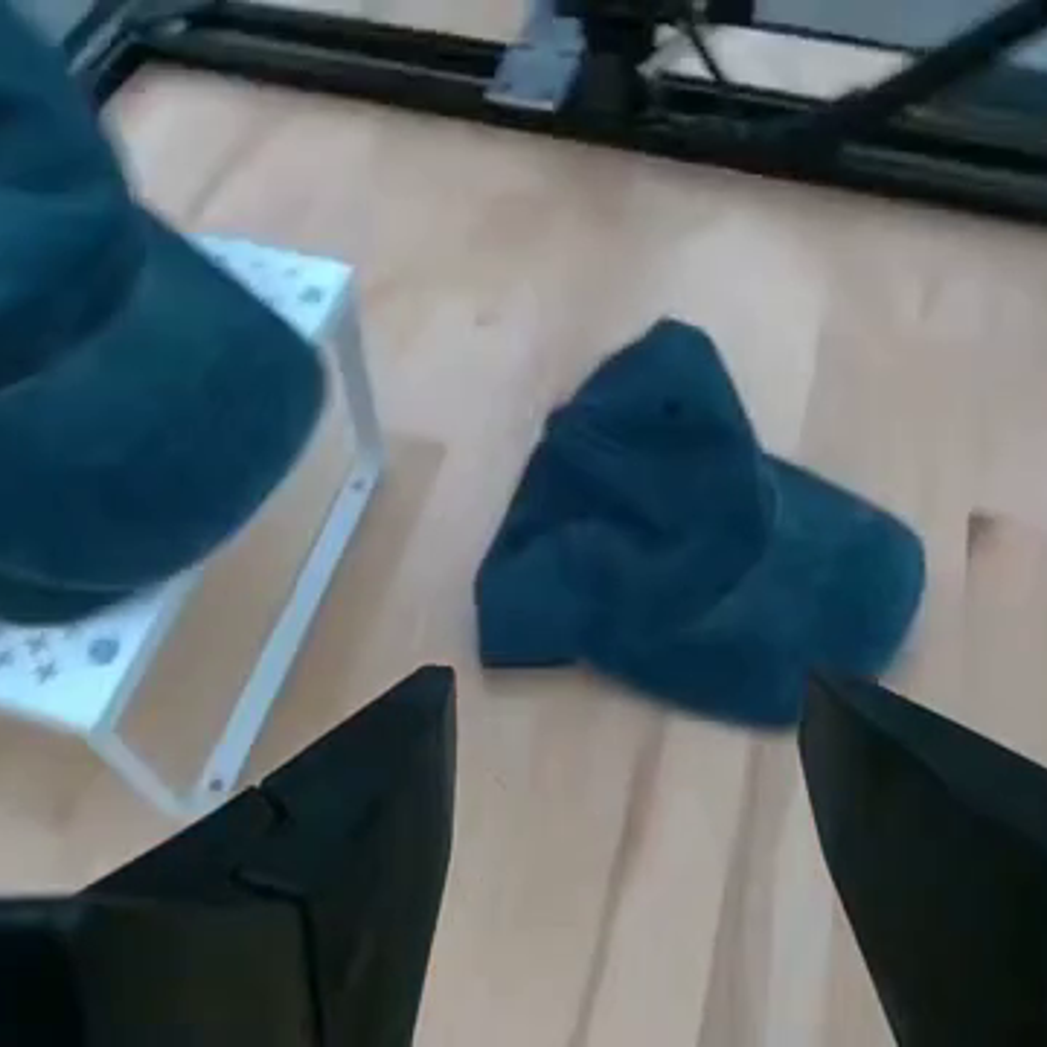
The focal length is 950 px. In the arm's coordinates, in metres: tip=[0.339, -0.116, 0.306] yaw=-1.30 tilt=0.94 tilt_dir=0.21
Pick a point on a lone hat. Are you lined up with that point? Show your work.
Lone hat: at (690, 539)
Where the gripper would land if it went straight down: (503, 1022)
Error right in the image ≈ 0.081 m
Error up in the image ≈ 0.194 m
Image right, in the arm's axes = (cos(yaw), sin(yaw)) = (cos(-1.30), sin(-1.30)) = (0.267, -0.964)
Image up, in the arm's axes = (-sin(yaw), cos(yaw)) = (0.964, 0.267)
Move = error right * image right + error up * image up = 0.081 * (0.267, -0.964) + 0.194 * (0.964, 0.267) = (0.209, -0.026) m
Goal = tip + move = (0.339, -0.116) + (0.209, -0.026) = (0.548, -0.142) m
Distance to move = sqrt(0.209^2 + (-0.026)^2) = 0.211 m
Lined up (within 0.02 m)? 0.211 >= 0.02, so no
